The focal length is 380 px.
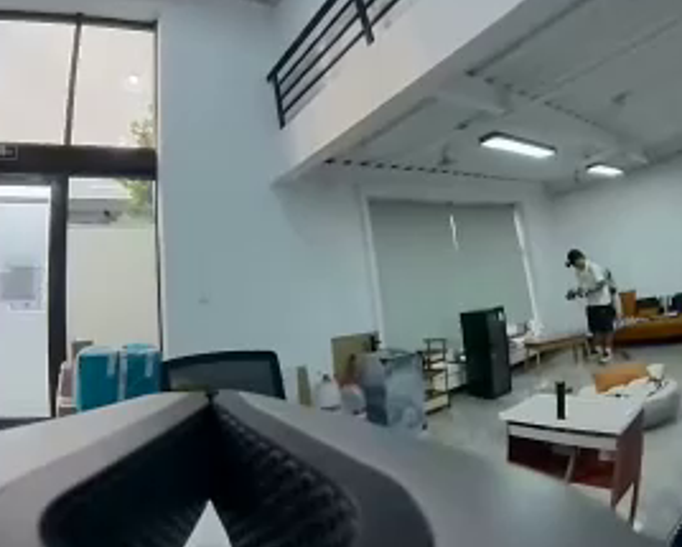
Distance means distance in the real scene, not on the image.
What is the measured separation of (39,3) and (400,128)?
4.010m

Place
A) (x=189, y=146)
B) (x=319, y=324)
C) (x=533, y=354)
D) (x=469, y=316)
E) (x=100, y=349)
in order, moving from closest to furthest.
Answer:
(x=100, y=349) < (x=189, y=146) < (x=319, y=324) < (x=469, y=316) < (x=533, y=354)

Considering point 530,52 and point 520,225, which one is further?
point 520,225

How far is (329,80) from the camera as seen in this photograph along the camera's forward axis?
3093 mm

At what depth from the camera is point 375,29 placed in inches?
101.33

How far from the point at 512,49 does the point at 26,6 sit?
4.609 m

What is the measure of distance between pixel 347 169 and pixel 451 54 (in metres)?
2.414

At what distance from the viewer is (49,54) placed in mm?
2709

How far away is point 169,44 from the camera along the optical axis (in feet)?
10.672

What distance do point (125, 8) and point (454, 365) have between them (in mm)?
5605

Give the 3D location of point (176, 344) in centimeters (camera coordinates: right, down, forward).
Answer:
(-136.1, 65.0, 308.7)

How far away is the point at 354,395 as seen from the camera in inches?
142.48

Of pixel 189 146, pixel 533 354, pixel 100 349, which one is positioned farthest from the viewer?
pixel 533 354

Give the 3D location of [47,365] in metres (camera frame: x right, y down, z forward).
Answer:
(-2.441, 0.909, 2.671)

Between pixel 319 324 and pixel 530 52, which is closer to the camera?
pixel 530 52

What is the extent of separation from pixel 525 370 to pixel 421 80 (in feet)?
14.355

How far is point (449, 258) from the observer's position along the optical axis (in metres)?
5.090

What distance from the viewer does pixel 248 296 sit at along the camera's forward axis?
3.487m

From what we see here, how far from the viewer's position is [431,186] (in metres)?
4.986

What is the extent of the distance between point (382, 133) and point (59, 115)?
3133 millimetres

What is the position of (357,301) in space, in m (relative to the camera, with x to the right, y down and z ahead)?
(0.176, 0.293, 4.162)

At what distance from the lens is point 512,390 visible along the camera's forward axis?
4.590 metres

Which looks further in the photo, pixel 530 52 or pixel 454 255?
pixel 454 255
